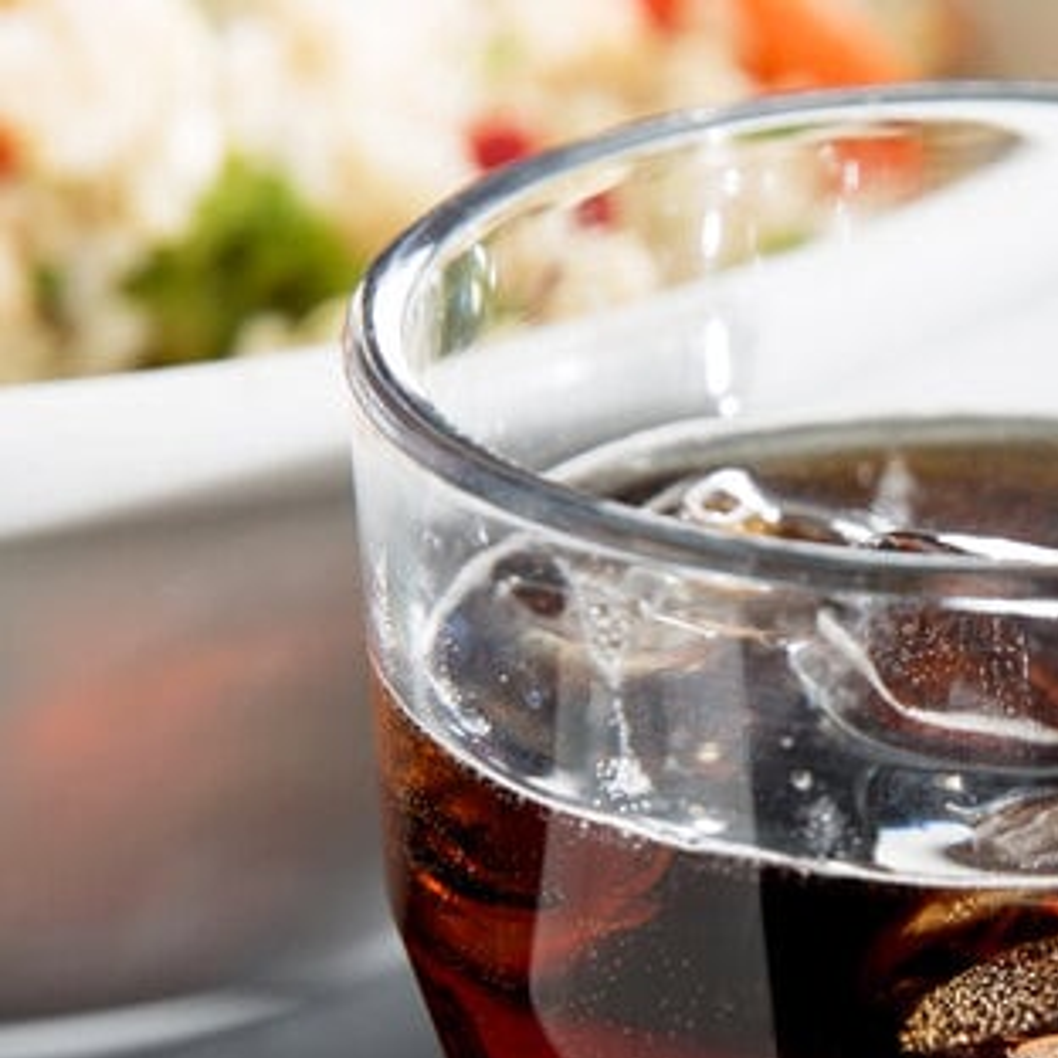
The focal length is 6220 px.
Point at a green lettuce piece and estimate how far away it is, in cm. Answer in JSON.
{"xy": [239, 266], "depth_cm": 51.3}
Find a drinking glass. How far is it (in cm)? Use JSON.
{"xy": [1002, 954], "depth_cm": 39.3}
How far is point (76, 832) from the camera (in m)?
0.47
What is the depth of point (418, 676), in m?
0.41
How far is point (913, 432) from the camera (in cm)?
44.5
